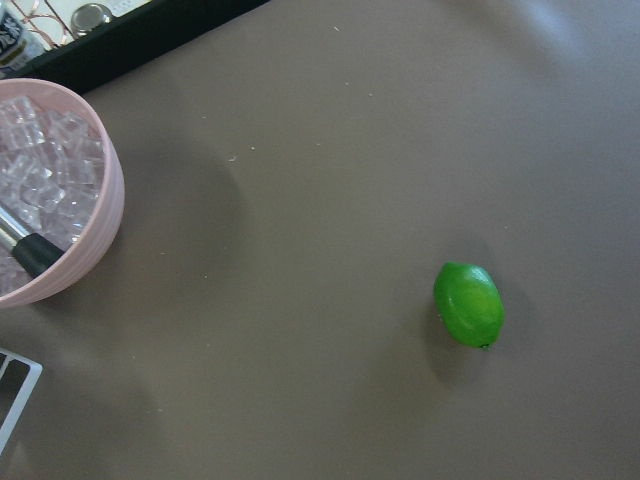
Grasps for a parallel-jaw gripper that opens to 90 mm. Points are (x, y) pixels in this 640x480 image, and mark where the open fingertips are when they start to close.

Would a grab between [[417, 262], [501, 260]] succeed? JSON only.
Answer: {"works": false, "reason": "slips"}

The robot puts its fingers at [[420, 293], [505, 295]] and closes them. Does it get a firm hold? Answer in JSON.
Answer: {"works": true}

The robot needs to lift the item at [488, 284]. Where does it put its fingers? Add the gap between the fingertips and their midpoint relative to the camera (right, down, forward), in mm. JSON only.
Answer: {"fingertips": [[420, 307], [507, 306]], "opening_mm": 71, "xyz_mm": [119, 53, 385]}

